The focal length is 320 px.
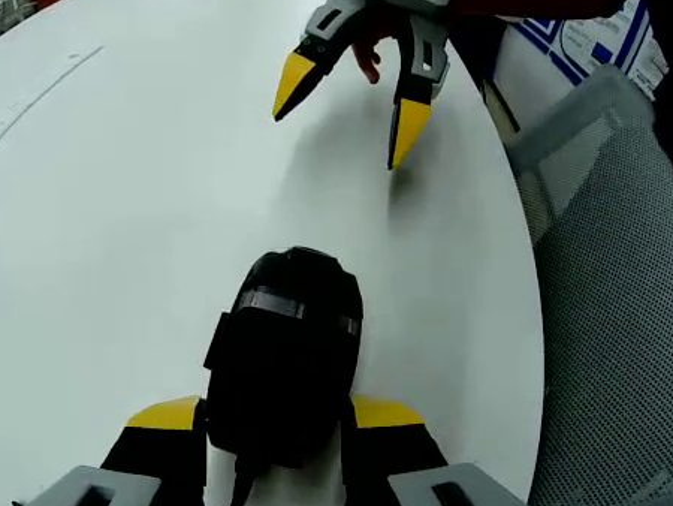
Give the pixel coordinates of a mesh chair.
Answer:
[636, 312]

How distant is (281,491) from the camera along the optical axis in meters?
0.132

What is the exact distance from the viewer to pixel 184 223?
194 mm

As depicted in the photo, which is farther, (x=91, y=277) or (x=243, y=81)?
(x=243, y=81)

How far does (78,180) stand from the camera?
0.620 feet

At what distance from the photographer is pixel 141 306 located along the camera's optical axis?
0.161m

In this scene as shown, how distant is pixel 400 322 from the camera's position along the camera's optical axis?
0.196 meters

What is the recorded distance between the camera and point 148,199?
197 millimetres

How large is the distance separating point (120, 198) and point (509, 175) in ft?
1.234

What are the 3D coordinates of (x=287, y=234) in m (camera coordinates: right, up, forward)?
(-0.032, 0.012, 0.209)

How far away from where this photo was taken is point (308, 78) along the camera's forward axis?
0.637 ft

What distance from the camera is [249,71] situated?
304 mm

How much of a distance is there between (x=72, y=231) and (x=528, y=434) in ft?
1.199

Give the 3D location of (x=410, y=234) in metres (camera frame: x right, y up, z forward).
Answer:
(0.056, 0.014, 0.233)

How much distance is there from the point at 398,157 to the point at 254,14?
442 mm

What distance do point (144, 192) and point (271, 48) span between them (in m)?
0.274

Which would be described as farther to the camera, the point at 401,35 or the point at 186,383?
the point at 401,35

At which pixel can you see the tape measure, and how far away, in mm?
[286, 366], 85 mm

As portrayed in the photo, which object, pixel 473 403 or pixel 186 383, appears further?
pixel 473 403
